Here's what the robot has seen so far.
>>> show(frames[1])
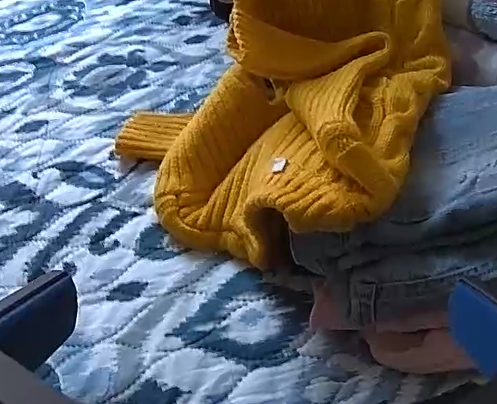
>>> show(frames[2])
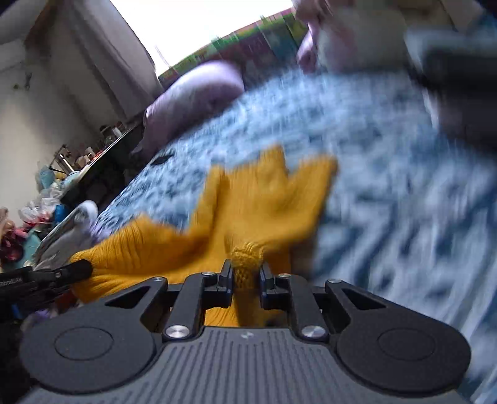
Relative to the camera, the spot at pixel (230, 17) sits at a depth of 123.8 cm.
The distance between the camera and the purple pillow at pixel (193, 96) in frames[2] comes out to 109.4 cm.
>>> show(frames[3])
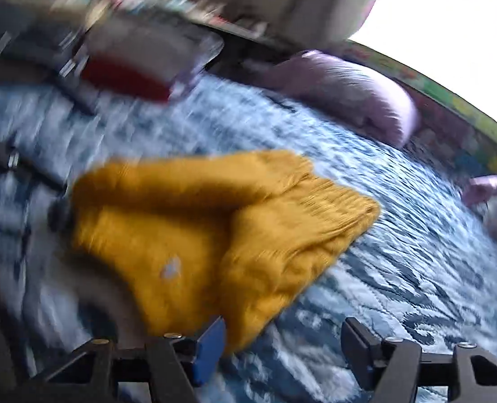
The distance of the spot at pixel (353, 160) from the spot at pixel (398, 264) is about 43.7 cm.
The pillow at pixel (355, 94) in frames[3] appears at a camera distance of 130.7 cm.
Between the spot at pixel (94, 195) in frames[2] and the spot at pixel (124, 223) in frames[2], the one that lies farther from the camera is the spot at pixel (94, 195) in frames[2].
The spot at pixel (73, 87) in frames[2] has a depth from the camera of 155.7 cm.
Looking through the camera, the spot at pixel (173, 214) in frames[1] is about 43.2 cm away.
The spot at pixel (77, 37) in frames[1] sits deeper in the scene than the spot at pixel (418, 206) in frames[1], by 35.8 cm.
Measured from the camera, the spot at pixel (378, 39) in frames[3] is 174.3 cm away.
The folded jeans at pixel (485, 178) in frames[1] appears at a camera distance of 32.9 cm.
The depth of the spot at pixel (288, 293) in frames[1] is 39.1 cm.
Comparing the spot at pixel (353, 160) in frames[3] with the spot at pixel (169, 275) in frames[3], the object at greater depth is the spot at pixel (353, 160) in frames[3].
